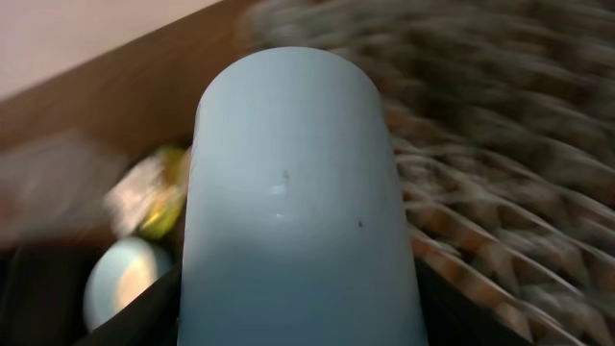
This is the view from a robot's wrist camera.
1. Distance of pixel (213,21) from the lens?
About 557 mm.
2. Distance of pixel (243,29) from the lens?
About 524 mm.
3. Distance of pixel (139,97) from the lens?
About 582 mm.
4. Distance of pixel (534,22) from the lens?
About 332 mm.
